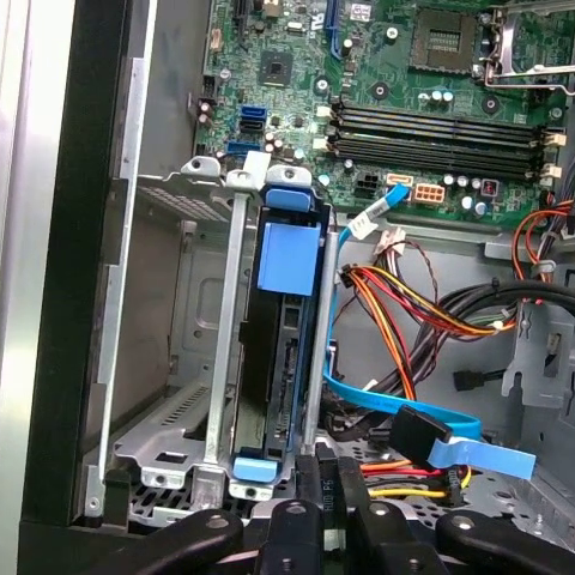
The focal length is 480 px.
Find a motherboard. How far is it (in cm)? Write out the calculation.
Position in the image: (365, 92)
Endpoints: (198, 101), (564, 117)
Apparent span = sqrt((564 - 198)^2 + (117 - 101)^2) = 366 px
Physical span: about 24.9 cm
Depth = focal length * physical span / apparent span = 480 * 24.9 / 366 = 32.7 cm
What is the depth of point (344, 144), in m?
0.32
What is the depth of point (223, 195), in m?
0.22
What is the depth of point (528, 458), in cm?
14.4
